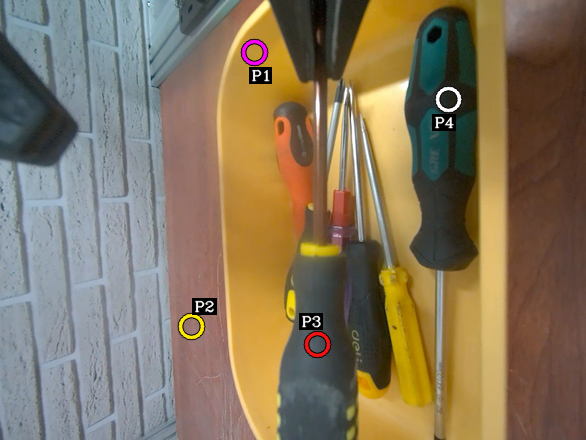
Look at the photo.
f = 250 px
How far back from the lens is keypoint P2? 0.458 m
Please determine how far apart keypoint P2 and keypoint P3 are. 0.449 m
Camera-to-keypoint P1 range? 0.150 m
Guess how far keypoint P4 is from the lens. 0.089 m
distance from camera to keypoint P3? 0.072 m
